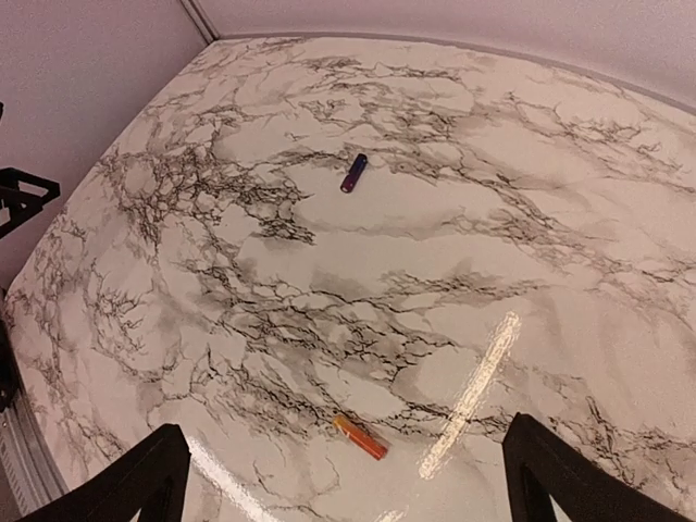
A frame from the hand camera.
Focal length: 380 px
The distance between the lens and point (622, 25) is 27.4 centimetres.
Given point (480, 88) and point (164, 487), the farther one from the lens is point (480, 88).
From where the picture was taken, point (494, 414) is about 22.0 centimetres away.
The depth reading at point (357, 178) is 35.1 centimetres.
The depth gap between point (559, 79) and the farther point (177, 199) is 10.2 centimetres.
